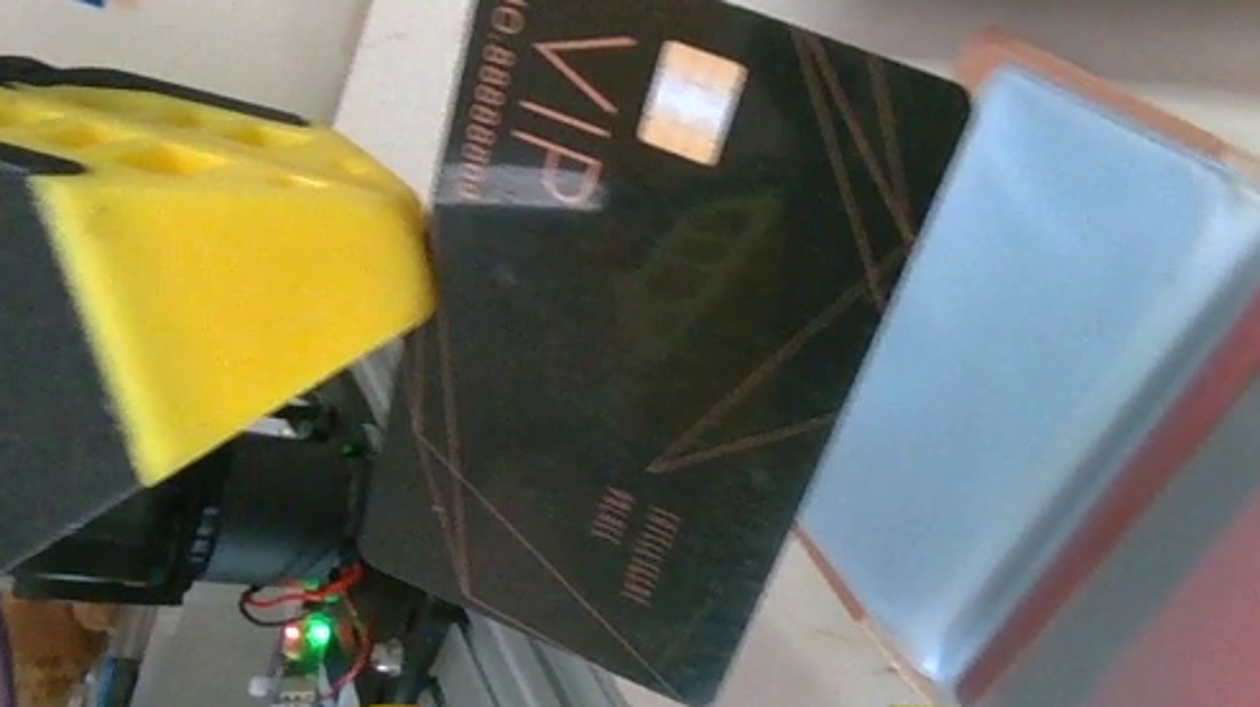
The z-distance from the camera to the black card seen at [687, 182] is 0.109 metres.
The black card seen at [687, 182] measures 0.051 metres across.
